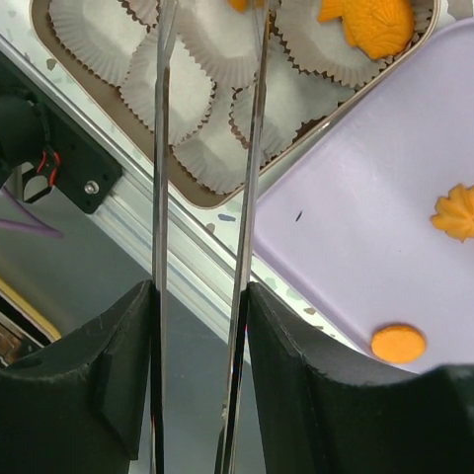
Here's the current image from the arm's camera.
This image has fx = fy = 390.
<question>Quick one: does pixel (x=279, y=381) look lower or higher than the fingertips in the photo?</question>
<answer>Pixel (x=279, y=381) is lower in the photo.</answer>
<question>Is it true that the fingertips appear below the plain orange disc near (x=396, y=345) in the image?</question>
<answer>No.</answer>
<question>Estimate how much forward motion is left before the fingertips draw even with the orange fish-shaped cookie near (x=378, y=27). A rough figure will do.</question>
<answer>About 0.15m.</answer>
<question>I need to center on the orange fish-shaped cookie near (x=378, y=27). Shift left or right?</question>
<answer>My answer: right.</answer>
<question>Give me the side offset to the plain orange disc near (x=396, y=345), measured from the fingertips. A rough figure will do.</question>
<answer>It's 0.17m to the right.</answer>
